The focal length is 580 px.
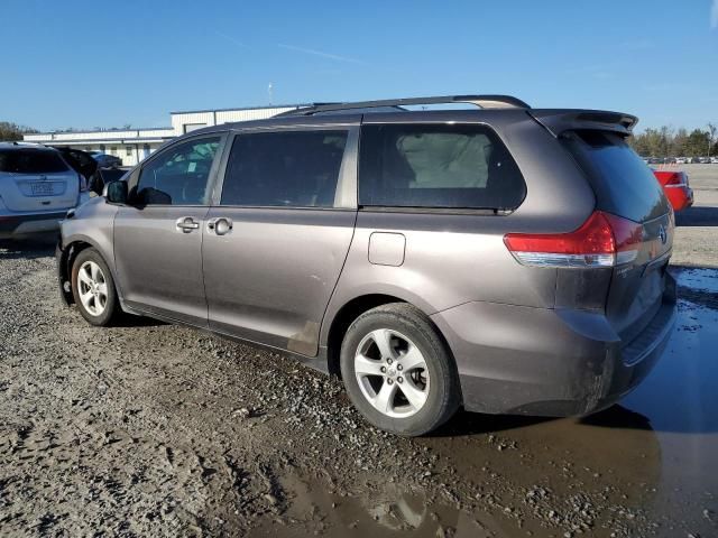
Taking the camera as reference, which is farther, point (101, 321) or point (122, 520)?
point (101, 321)

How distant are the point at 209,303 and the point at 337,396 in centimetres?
116

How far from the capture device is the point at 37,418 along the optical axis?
350 cm

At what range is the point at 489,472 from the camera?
300 centimetres

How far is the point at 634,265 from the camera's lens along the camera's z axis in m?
2.94

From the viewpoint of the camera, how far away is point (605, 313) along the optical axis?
279cm

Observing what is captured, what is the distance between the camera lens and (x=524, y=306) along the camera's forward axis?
279cm

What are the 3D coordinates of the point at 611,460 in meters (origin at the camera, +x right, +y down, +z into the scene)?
(1.38, 1.04, 3.14)

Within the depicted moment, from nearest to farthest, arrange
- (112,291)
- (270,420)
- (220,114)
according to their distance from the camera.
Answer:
(270,420) < (112,291) < (220,114)

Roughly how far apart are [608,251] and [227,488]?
2.17 m

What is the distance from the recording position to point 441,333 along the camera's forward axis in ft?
10.2

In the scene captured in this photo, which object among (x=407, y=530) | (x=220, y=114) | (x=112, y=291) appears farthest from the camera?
(x=220, y=114)

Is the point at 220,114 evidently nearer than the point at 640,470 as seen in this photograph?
No

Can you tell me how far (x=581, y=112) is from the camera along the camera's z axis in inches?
124

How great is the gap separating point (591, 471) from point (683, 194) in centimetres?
1099

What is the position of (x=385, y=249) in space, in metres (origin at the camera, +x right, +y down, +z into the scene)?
(0.15, -0.11, 3.21)

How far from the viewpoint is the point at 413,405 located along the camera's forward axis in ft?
10.6

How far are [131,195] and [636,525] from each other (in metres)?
4.23

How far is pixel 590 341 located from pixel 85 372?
3469 mm

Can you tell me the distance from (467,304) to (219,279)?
190 centimetres

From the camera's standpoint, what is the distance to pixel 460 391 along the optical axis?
123 inches

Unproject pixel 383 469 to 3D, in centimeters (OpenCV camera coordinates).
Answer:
(13, 105, 302)
